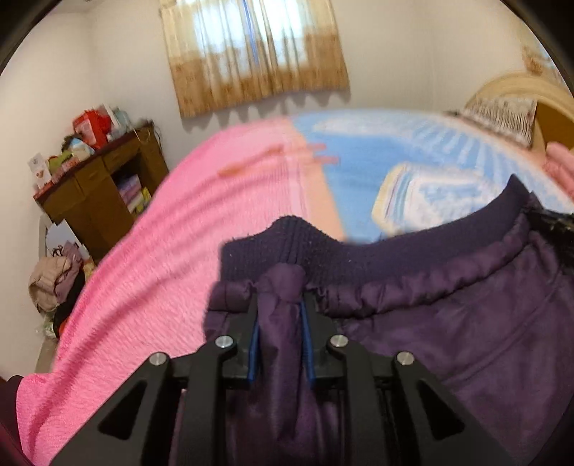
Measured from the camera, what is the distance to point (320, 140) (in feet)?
1.823

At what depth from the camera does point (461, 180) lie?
0.322 meters

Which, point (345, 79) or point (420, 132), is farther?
point (345, 79)

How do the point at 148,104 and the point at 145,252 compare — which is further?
the point at 148,104

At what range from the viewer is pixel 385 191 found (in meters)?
0.318

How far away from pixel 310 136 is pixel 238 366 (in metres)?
0.654

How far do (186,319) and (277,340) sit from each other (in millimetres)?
133

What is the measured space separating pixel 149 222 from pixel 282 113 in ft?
5.481

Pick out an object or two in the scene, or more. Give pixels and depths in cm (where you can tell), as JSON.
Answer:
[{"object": "cluttered wooden desk", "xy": [100, 186], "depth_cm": 95.2}, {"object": "large dark purple padded jacket", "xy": [448, 322]}, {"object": "pink blanket", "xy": [150, 269], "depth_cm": 24.5}]

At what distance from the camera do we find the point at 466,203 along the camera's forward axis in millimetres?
265

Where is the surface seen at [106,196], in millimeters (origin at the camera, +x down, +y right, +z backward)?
(-290, -1045, -998)

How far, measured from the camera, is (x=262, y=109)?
1583mm

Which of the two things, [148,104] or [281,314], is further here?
[148,104]

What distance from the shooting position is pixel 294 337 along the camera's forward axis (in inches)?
3.69

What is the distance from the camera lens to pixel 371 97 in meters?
1.494

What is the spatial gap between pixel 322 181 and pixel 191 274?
0.260 metres

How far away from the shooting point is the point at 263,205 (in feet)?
1.072

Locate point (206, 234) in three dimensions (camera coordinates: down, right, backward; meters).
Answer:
(-0.013, -0.099, -0.284)
